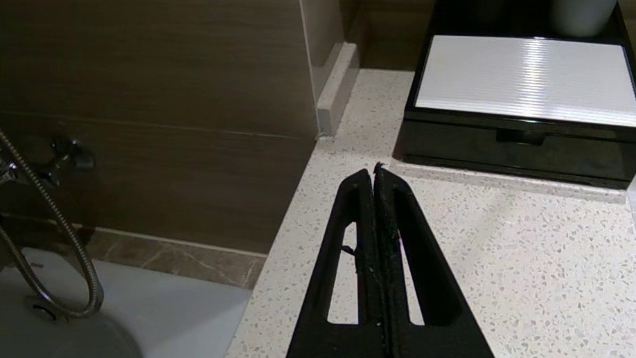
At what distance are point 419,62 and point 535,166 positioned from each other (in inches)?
6.40

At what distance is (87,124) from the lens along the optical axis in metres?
0.617

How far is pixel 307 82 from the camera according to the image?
468 mm

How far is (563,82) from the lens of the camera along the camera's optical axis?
1.427 feet

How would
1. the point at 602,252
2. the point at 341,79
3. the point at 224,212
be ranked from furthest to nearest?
the point at 224,212
the point at 341,79
the point at 602,252

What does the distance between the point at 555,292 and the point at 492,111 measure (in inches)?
6.69

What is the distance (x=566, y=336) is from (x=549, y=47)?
31.1 cm

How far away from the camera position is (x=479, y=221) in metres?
0.410

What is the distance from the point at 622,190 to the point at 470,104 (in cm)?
16.7

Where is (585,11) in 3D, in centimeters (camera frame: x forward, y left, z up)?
(47.5, -28.5, 17.8)

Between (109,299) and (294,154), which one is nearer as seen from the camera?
(294,154)

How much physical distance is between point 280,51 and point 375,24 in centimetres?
26.6

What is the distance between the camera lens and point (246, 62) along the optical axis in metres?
0.467

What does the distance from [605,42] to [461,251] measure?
28.9 centimetres

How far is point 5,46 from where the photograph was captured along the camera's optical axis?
1.786 feet

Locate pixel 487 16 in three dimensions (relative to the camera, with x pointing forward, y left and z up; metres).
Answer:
(0.518, -0.195, 0.186)

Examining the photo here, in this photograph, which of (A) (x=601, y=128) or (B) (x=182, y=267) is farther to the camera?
(B) (x=182, y=267)

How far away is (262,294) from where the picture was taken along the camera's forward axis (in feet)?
1.255

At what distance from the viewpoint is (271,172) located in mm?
584

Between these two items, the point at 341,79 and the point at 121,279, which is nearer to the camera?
the point at 341,79

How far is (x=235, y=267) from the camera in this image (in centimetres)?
73.1

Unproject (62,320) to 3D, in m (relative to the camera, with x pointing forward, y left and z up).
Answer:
(0.772, 0.440, -0.245)

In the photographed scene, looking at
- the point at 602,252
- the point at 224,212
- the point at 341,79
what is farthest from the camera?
the point at 224,212
